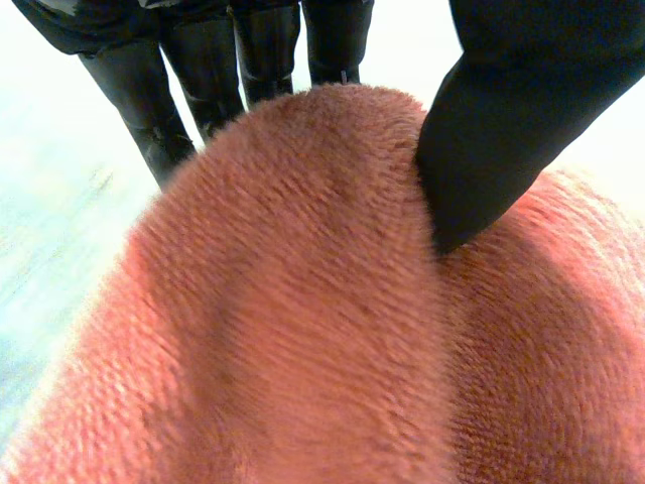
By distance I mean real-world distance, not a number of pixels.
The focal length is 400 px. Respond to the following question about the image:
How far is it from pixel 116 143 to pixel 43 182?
96 mm

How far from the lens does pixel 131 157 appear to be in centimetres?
50.9

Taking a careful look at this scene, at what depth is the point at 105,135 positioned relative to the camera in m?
0.50

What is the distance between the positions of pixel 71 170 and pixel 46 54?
0.15m

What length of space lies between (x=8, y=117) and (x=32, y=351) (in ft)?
0.92

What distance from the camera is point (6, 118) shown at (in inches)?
18.46

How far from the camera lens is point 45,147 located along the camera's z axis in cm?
48.0

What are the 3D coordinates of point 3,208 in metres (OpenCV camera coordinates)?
(-0.378, -0.044, 0.463)

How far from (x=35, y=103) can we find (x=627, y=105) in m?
0.81

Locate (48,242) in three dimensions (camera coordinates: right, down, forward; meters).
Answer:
(-0.333, -0.004, 0.476)

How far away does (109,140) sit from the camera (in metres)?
0.50

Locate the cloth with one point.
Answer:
[303,304]

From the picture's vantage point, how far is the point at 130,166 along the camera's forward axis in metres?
0.51

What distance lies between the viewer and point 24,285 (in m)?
0.47

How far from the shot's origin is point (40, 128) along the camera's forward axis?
47.9 centimetres
